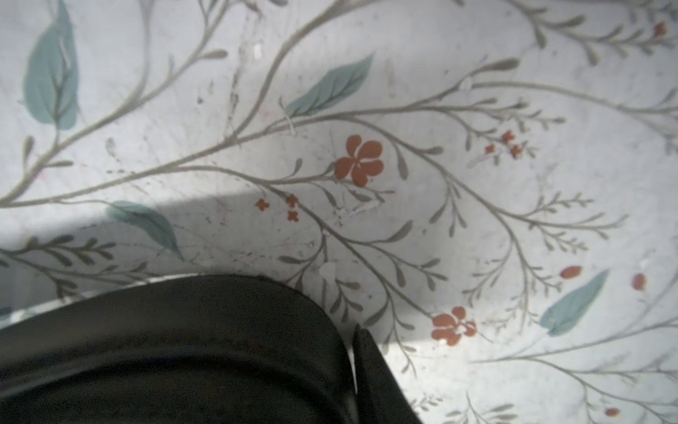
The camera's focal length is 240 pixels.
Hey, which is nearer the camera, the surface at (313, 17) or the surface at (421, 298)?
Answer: The surface at (313, 17)
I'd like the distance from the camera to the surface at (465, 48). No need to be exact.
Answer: 3 inches
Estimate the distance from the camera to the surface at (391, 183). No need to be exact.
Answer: 3 inches
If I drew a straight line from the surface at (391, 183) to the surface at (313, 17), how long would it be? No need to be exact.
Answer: 2 inches
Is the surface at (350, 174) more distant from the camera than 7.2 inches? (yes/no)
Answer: No
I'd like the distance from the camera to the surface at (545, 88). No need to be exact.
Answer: 3 inches
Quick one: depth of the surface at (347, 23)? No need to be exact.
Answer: 3 inches
